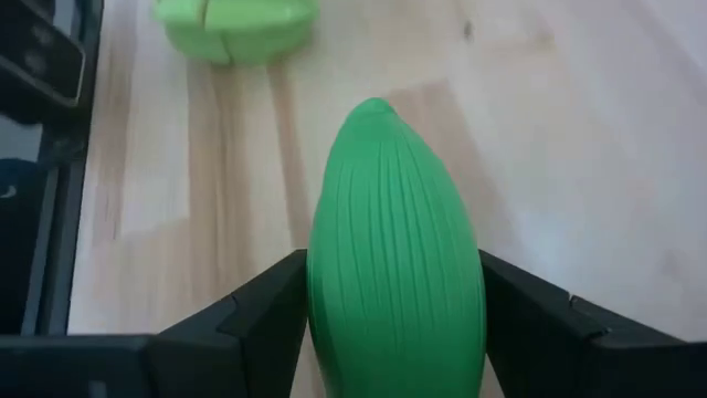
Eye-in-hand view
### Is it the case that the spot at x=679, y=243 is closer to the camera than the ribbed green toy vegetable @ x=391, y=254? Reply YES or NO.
NO

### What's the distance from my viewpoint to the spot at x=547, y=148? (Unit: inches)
6 inches

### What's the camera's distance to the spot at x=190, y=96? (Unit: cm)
18 centimetres

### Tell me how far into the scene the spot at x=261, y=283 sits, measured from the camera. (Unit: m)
0.08 metres

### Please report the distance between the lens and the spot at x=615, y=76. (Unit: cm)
15 centimetres

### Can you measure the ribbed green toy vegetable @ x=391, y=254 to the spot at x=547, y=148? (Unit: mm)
98 millimetres

